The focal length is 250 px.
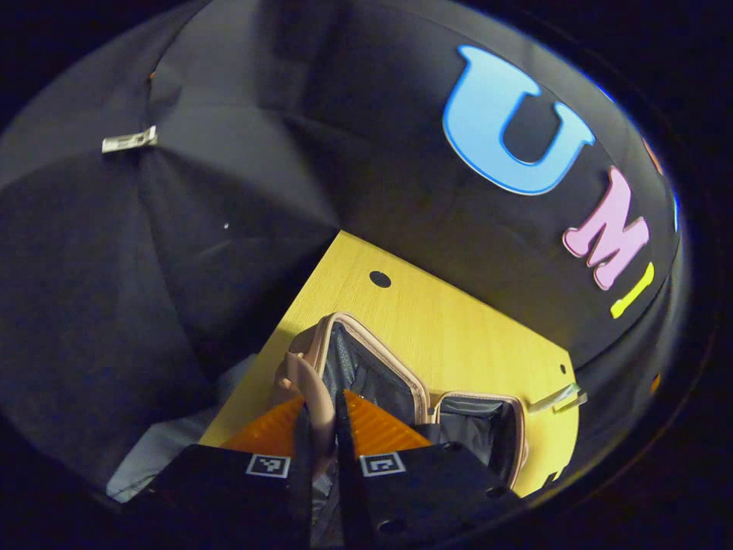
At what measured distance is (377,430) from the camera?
9.2 centimetres

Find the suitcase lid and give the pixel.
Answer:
(357, 361)

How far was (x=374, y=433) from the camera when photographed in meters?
0.09

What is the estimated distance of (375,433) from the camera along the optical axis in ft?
0.29

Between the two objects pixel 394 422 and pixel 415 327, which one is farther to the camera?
pixel 415 327

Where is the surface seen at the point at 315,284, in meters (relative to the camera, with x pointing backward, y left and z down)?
(-0.419, 0.087, 0.019)

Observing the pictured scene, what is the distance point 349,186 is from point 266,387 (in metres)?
0.44

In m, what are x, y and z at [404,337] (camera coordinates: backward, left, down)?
(-0.409, -0.069, 0.121)

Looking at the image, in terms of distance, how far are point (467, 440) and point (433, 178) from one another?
0.51 meters

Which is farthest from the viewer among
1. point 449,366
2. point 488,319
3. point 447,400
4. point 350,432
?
point 488,319

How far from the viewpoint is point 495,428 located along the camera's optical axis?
287 millimetres

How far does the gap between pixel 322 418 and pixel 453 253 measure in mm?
496

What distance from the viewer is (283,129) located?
391 millimetres

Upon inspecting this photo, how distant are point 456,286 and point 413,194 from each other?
26.7 cm

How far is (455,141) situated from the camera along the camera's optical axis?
0.34 meters

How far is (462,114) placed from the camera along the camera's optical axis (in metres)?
0.31

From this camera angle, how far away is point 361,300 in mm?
432

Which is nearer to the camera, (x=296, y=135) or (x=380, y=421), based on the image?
(x=380, y=421)
